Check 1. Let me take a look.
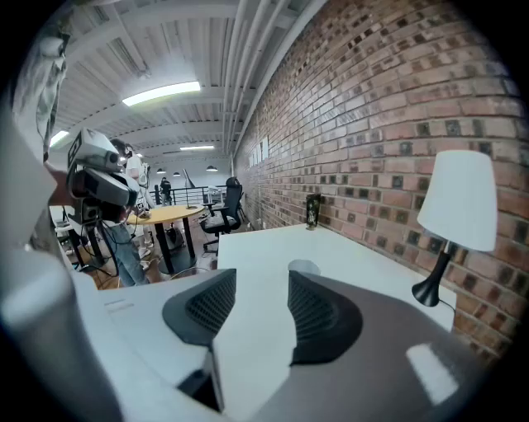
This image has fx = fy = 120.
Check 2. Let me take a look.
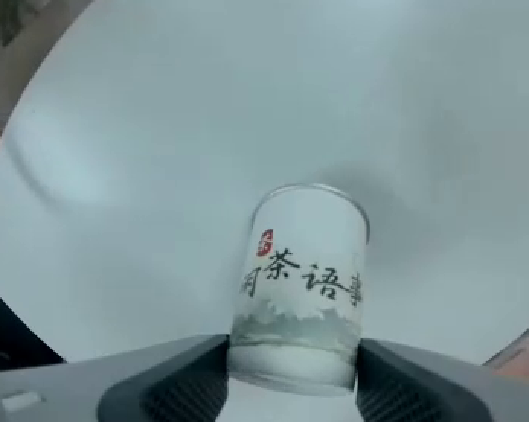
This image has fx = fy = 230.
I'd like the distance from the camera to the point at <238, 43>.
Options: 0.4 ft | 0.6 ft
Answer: 0.4 ft
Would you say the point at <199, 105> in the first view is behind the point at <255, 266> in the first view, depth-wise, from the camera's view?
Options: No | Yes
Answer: Yes
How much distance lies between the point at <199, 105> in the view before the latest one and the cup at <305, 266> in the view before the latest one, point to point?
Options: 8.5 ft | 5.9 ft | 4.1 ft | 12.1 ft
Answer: 12.1 ft
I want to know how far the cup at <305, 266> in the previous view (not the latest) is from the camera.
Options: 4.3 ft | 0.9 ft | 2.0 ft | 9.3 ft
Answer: 0.9 ft
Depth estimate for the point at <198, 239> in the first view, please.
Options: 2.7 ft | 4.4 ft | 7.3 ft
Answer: 7.3 ft
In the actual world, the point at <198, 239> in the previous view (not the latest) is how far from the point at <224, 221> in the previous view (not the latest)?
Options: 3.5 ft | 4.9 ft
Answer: 3.5 ft
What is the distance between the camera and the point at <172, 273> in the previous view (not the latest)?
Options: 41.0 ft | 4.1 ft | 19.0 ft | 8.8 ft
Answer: 4.1 ft
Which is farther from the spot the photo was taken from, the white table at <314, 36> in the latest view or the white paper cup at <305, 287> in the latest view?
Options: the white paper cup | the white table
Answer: the white table
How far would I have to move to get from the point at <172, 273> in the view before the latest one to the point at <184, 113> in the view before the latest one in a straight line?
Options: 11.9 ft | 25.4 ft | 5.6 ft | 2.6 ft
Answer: 11.9 ft
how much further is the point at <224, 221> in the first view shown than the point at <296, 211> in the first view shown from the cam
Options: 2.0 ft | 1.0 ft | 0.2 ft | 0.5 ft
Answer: 2.0 ft
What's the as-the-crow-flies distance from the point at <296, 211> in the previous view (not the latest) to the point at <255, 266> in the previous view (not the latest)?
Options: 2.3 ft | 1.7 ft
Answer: 2.3 ft
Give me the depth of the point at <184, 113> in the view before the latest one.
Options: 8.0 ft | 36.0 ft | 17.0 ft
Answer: 8.0 ft
